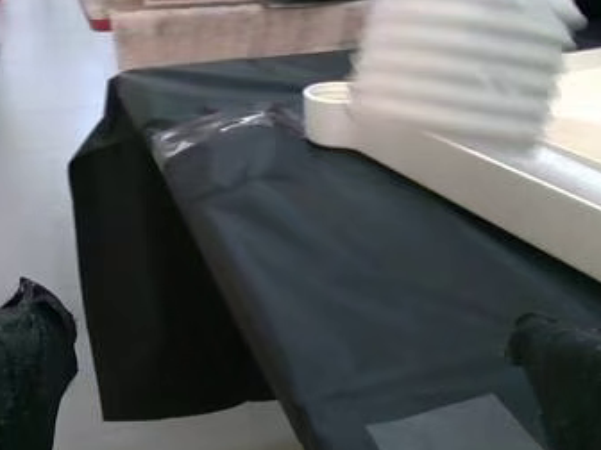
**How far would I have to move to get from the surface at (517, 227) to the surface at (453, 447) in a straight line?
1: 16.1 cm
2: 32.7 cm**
1: 16.1 cm

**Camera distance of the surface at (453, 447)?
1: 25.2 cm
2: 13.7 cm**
1: 25.2 cm

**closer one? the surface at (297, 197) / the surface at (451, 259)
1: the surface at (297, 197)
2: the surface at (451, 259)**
2: the surface at (451, 259)

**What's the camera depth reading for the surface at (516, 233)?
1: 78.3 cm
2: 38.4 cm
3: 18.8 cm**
2: 38.4 cm

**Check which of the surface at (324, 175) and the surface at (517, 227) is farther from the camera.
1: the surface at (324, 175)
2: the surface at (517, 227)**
1: the surface at (324, 175)

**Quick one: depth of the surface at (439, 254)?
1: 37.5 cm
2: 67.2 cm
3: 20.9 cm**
1: 37.5 cm

